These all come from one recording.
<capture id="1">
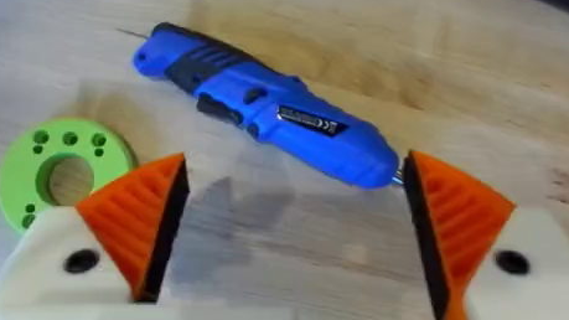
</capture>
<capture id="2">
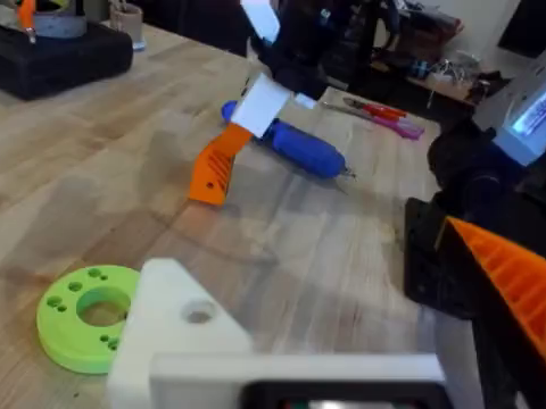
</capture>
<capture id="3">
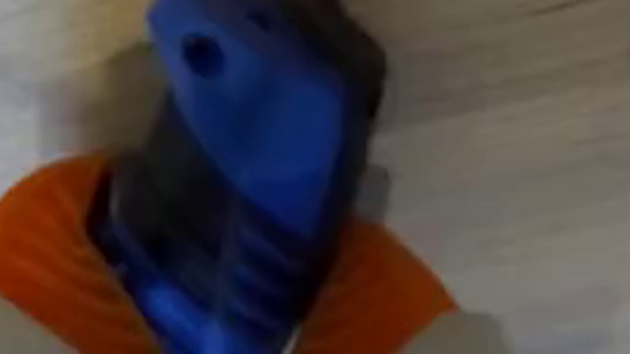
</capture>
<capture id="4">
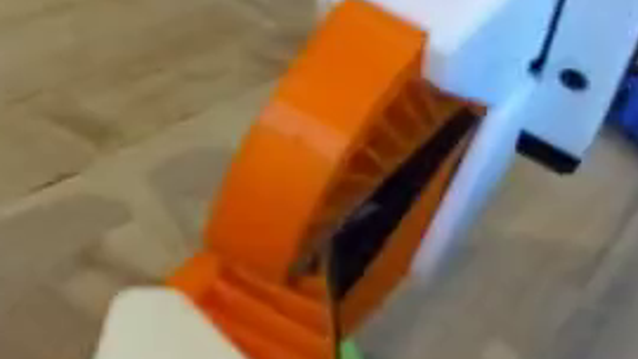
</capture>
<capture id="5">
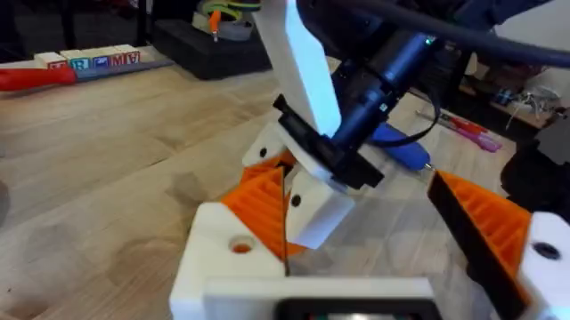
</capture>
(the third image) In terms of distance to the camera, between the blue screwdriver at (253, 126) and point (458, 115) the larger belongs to point (458, 115).
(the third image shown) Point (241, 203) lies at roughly 17 centimetres from the camera.
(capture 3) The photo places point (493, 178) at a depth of 20 centimetres.
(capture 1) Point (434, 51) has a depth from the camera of 38 centimetres.
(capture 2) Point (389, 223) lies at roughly 54 centimetres from the camera.
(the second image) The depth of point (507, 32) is 174 centimetres.
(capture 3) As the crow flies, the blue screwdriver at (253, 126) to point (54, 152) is 5 centimetres.
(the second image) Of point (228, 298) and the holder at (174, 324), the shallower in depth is the holder at (174, 324).
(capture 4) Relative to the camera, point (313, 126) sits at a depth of 14 centimetres.
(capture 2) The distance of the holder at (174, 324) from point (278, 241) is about 34 centimetres.
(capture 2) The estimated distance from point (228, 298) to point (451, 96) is 174 centimetres.
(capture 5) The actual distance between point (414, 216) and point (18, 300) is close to 45 centimetres.
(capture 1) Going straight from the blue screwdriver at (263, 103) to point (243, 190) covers 7 centimetres.
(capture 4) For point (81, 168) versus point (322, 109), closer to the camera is point (322, 109).
